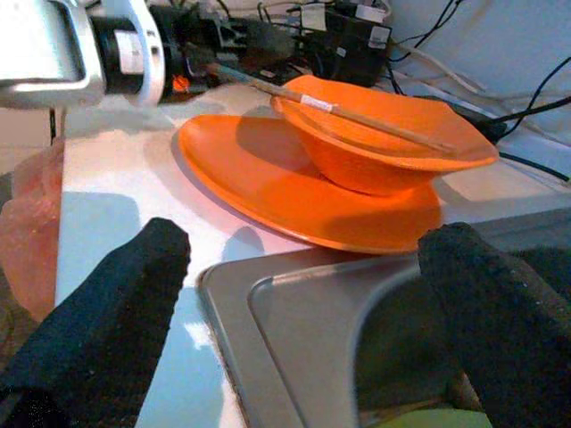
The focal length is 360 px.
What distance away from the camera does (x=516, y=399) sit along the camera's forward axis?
0.067 m

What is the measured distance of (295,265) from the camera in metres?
0.218

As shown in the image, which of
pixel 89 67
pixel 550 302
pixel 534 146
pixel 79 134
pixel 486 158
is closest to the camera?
pixel 550 302

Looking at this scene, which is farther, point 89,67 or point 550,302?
point 89,67

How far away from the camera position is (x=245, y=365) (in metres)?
0.159

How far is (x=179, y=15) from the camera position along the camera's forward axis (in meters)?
0.232

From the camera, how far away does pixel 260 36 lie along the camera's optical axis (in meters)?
0.256

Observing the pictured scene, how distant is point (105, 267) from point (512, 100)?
57.7 centimetres

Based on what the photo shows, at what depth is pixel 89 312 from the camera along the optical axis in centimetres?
6.1

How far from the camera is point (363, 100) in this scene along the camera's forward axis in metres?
0.367

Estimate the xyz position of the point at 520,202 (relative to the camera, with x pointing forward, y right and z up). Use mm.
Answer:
(364, 243, 10)

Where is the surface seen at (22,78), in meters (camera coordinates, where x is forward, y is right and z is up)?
(0.184, -0.136, 0.069)

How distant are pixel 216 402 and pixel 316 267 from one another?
9.8cm

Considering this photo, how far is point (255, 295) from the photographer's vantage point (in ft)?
0.636

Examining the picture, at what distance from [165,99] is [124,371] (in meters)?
0.214

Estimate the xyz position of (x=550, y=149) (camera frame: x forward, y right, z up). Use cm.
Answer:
(46.1, 34.7, 8.2)

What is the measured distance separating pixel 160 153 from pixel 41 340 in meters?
0.275

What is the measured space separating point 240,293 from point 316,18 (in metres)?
0.597

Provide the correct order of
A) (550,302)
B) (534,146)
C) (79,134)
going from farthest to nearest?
1. (534,146)
2. (79,134)
3. (550,302)

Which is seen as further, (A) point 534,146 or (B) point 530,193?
(A) point 534,146

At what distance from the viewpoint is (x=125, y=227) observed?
228 millimetres
